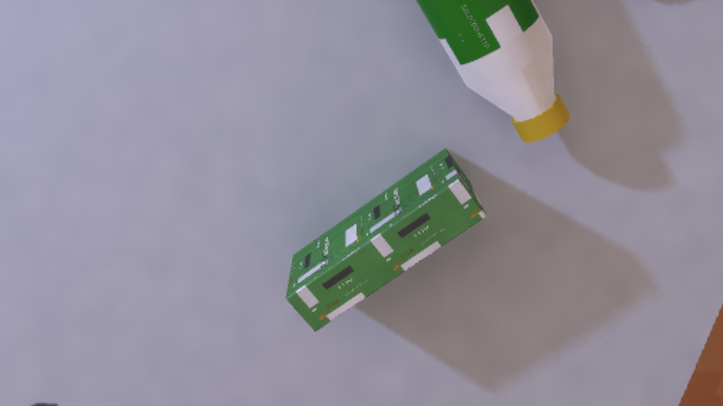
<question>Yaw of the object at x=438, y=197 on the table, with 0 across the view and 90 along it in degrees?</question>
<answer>Roughly 37 degrees.</answer>
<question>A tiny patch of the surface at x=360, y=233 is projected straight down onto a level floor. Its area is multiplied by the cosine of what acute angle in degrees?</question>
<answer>Roughly 90 degrees.</answer>
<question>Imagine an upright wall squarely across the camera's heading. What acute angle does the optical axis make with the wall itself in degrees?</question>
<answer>Roughly 20 degrees.</answer>
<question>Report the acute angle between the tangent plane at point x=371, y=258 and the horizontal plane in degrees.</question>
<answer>Roughly 0 degrees.</answer>
